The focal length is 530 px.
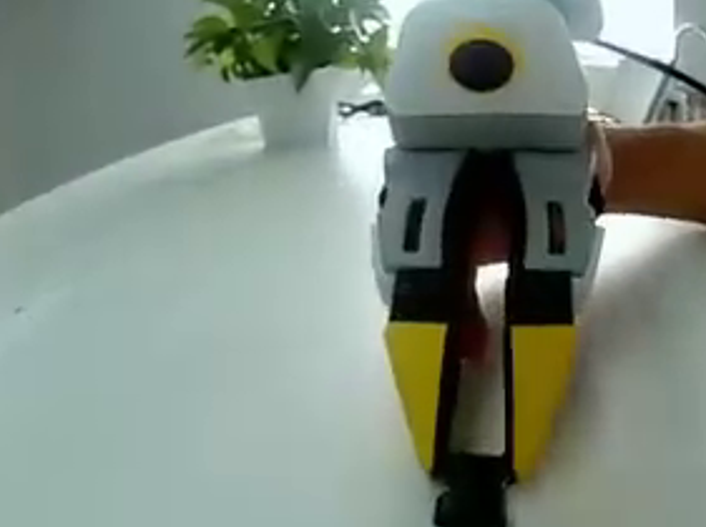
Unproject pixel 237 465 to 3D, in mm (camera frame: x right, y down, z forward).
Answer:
(-43, 71, 180)

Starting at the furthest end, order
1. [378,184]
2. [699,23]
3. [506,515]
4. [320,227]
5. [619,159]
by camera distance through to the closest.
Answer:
1. [699,23]
2. [378,184]
3. [320,227]
4. [619,159]
5. [506,515]

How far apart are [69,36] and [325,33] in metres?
1.960

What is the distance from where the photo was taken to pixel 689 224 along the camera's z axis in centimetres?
36.0

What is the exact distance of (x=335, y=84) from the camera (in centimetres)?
83.3

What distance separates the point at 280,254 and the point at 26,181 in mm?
2497

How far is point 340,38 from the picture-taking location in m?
0.795

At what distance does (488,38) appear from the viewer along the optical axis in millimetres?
176

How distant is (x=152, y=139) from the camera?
7.412 ft

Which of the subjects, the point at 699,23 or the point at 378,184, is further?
the point at 699,23

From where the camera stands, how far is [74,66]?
211.6 cm

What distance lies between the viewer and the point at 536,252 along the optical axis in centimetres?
18.2

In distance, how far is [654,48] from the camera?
1.815 metres

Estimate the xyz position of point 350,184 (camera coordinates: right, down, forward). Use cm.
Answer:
(-0.4, -8.4, 56.3)

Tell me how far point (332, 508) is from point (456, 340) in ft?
0.229

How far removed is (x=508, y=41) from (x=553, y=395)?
0.406 ft

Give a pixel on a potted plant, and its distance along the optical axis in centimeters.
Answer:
(287, 21), 76.2 centimeters

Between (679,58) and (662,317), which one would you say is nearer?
(662,317)
